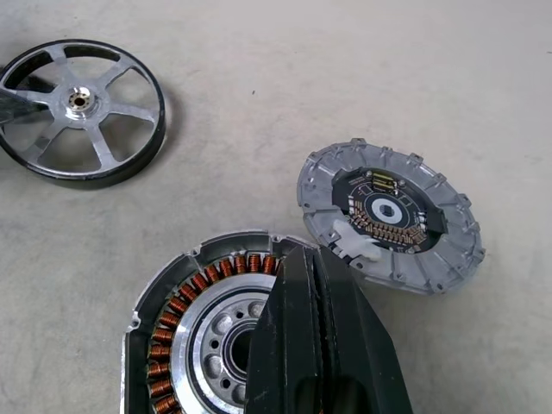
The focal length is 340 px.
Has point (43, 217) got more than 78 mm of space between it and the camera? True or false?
True.

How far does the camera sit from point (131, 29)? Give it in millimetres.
About 242 mm.

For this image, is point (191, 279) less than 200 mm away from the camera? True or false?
True.

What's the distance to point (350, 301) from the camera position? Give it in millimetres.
About 72 mm.

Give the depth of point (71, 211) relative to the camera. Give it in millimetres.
About 169 mm.

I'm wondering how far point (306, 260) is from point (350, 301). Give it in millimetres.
About 18 mm.

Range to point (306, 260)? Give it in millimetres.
About 87 mm.

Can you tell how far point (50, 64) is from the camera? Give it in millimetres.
About 189 mm.

